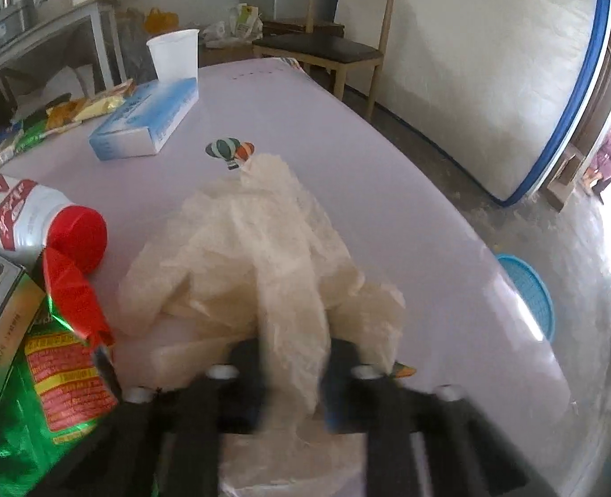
Check whether the distance from the camera to point (237, 319) exceeds 9 centimetres.
[A] No [B] Yes
Answer: [B] Yes
How far away from the viewer does point (451, 292) sit?
[A] 14.6 centimetres [B] 7.4 centimetres
Answer: [A] 14.6 centimetres
How do point (288, 43) and point (188, 44) compare, which is closer to the camera?
[A] point (188, 44) [B] point (288, 43)
Answer: [A] point (188, 44)
Report the depth value at point (451, 300).
[A] 29.8 centimetres [B] 14.2 centimetres [C] 20.6 centimetres [D] 9.8 centimetres
Answer: [B] 14.2 centimetres
Camera-wise, point (403, 346) or point (179, 33), which is closer?
[A] point (403, 346) [B] point (179, 33)
Answer: [A] point (403, 346)
Estimate how far point (451, 292) lies from point (403, 346) in the physical scene.
[A] 9.5 centimetres [B] 5.0 centimetres
Answer: [B] 5.0 centimetres
